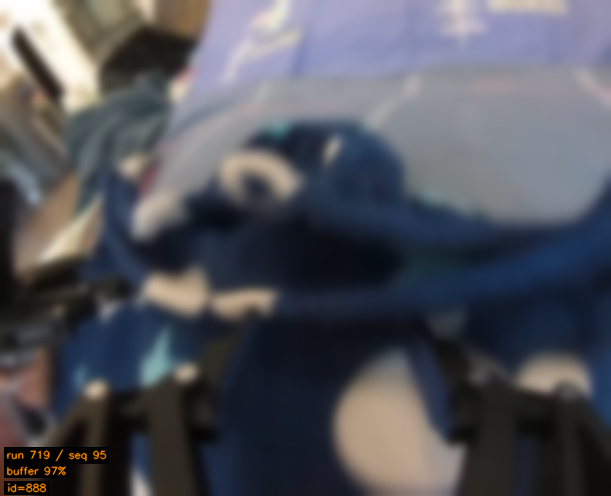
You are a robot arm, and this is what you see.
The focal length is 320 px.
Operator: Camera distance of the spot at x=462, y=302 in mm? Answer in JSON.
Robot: {"answer_mm": 110}
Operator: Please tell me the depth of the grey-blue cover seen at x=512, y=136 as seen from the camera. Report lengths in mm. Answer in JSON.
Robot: {"answer_mm": 238}
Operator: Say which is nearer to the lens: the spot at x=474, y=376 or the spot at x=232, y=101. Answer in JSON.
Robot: {"answer": "spot at x=474, y=376"}
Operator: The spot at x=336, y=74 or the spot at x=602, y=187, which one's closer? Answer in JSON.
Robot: {"answer": "spot at x=602, y=187"}
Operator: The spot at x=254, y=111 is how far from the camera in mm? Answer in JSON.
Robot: {"answer_mm": 529}
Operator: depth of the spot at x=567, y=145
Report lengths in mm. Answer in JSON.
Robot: {"answer_mm": 203}
